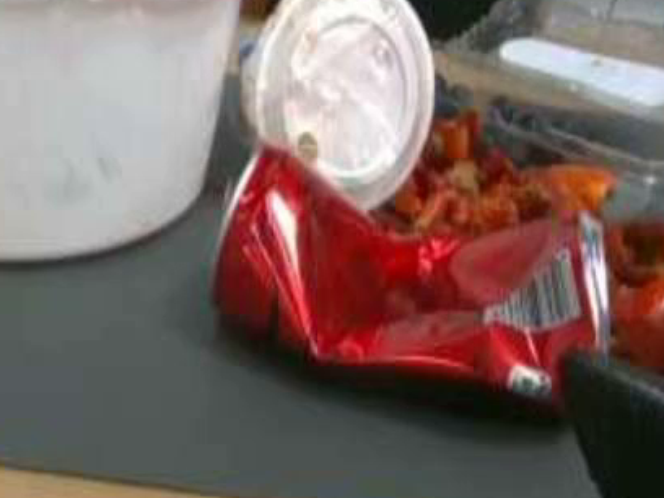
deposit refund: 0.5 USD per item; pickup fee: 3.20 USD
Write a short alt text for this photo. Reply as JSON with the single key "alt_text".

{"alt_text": "A crushed red can lying on a dark grey surface, with a white tub, a round lid and a clear container of orange and red food behind it."}

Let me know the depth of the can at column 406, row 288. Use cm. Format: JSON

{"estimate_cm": 32.6}

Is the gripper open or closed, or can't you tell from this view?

Can't tell; only one dark tip shows.

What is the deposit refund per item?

0.5 USD

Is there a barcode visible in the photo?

Yes, there is.

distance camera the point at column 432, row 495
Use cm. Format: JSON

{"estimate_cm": 26.3}

